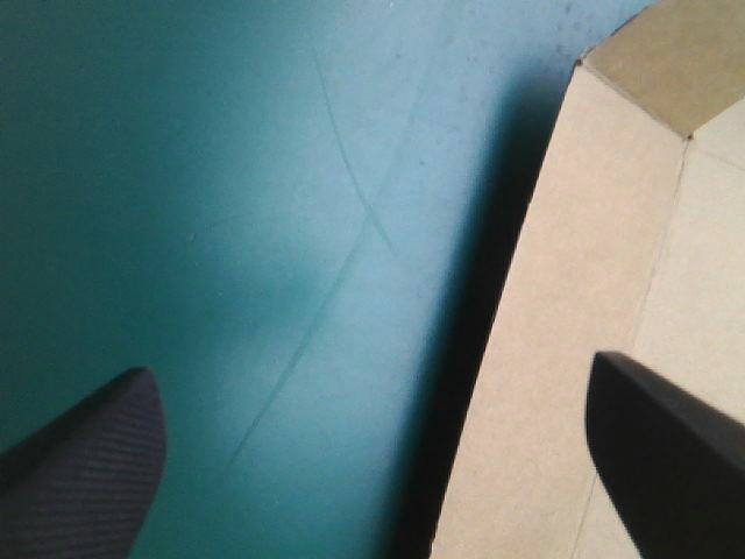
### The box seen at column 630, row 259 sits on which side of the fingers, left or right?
right

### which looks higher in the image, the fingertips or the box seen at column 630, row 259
the box seen at column 630, row 259

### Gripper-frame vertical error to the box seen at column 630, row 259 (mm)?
down by 42mm

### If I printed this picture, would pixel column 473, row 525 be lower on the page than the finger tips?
yes

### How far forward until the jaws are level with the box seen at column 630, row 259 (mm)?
186mm

